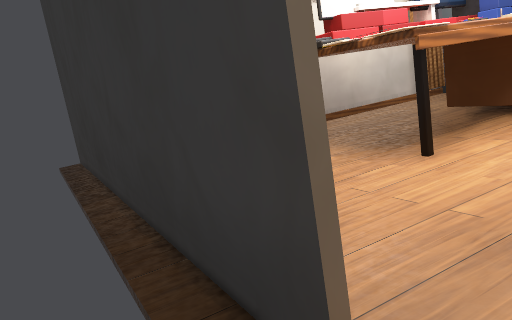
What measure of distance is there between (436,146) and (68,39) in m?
2.708

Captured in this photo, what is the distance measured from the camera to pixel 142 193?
6.511 ft

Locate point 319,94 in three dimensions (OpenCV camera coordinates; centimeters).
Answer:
(10.8, -11.2, 69.8)

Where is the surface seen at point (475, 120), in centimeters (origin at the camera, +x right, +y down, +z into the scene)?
(178.8, -32.2, 333.8)

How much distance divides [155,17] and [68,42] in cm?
221.0

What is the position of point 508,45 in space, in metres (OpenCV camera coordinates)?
(1.963, -0.890, 3.185)

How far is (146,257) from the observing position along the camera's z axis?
1612mm

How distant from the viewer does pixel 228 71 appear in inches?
34.66

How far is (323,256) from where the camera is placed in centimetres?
73.6

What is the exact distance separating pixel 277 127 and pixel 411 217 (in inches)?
40.69

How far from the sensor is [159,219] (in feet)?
5.887

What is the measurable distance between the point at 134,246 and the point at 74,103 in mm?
2408

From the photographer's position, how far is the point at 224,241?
114.7 centimetres

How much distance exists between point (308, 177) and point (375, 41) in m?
2.026

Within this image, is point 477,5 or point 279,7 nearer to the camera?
point 279,7

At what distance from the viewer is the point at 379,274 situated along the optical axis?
1202 millimetres

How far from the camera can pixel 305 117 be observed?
0.688 metres

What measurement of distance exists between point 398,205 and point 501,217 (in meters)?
0.386

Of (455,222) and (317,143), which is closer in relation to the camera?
(317,143)

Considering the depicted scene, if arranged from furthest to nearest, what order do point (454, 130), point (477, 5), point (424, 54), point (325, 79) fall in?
1. point (325, 79)
2. point (477, 5)
3. point (454, 130)
4. point (424, 54)

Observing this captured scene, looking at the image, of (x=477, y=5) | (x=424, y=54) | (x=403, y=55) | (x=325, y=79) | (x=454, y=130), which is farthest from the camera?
(x=403, y=55)

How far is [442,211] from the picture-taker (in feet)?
5.217

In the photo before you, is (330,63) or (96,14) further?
(330,63)
